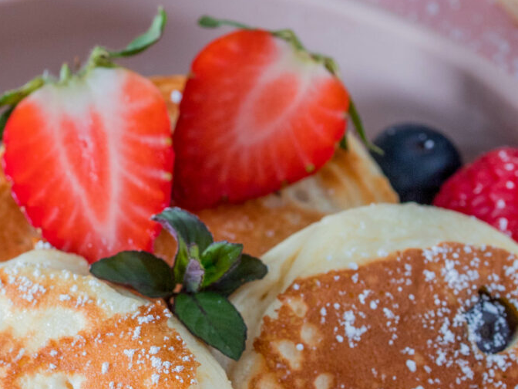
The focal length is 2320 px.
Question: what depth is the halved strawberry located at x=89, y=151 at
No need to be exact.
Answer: 0.38 m

